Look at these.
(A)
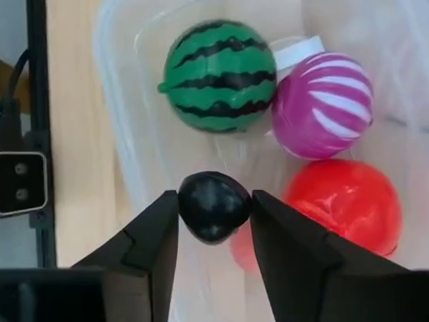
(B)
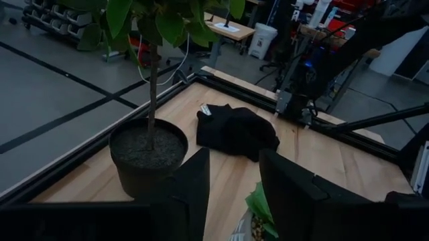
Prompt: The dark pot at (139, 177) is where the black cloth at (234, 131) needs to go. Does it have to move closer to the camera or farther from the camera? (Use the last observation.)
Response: Closer

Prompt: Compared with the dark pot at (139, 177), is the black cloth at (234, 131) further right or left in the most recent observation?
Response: Right

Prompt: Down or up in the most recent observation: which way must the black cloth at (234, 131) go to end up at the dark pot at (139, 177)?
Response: Down

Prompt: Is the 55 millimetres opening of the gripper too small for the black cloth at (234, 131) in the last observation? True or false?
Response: True

